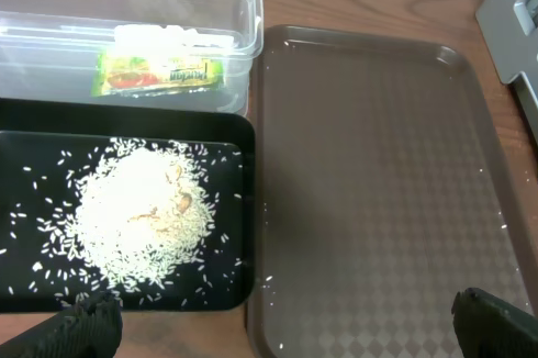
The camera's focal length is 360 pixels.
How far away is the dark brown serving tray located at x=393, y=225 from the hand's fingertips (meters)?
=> 0.299m
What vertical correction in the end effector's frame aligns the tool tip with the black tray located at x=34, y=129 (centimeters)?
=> Down by 3.4cm
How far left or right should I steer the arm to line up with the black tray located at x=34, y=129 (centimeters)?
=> Left by 25.0cm
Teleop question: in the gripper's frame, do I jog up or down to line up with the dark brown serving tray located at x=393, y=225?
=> Down
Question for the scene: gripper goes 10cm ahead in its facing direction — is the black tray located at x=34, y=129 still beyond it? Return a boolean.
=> True
